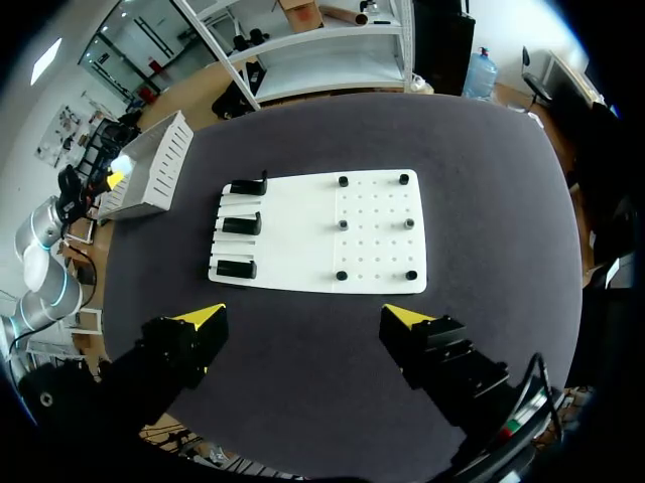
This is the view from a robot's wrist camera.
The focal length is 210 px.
The camera sees the box at (152, 166) at a depth of 319 mm.
Relative to the camera, the stands at (240, 224) sits at a depth of 278 mm.
Measured from the camera, the whole board at (373, 247) is 243 mm away.
From where the picture was taken, the point at (183, 107) is about 2050 mm away.
The straight-line distance between the point at (268, 187) and the whole board at (373, 247) is 172 mm.
